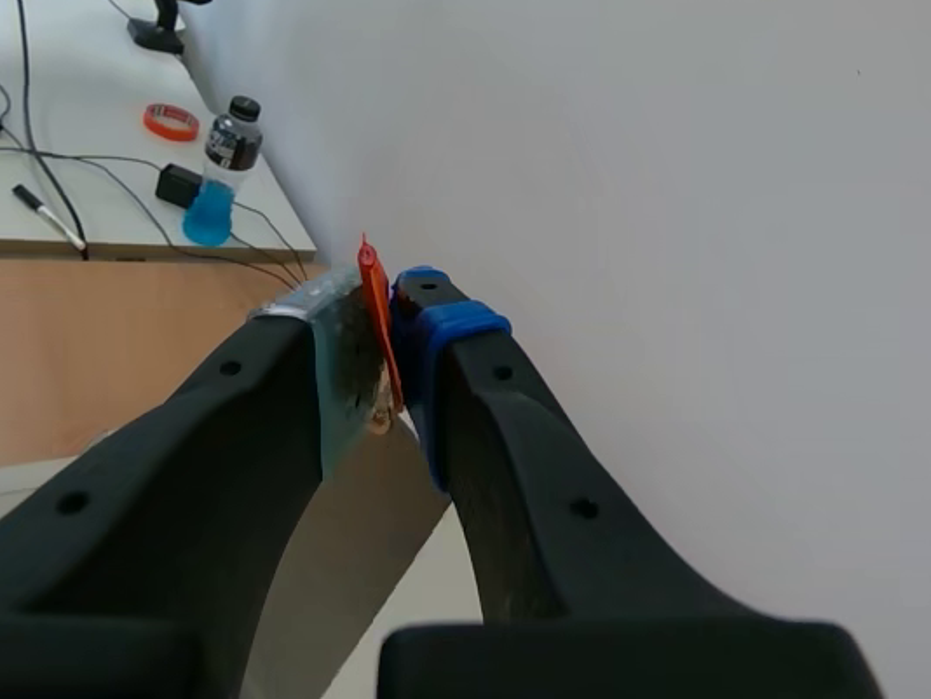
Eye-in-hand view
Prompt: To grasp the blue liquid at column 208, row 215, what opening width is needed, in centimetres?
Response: 6.2 centimetres

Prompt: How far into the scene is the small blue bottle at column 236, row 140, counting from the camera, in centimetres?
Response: 90.3 centimetres

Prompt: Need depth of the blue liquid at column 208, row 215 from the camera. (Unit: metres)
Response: 0.987 metres

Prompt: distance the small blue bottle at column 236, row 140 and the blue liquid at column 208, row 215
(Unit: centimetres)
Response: 14.2 centimetres

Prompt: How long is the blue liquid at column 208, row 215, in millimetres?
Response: 95 millimetres

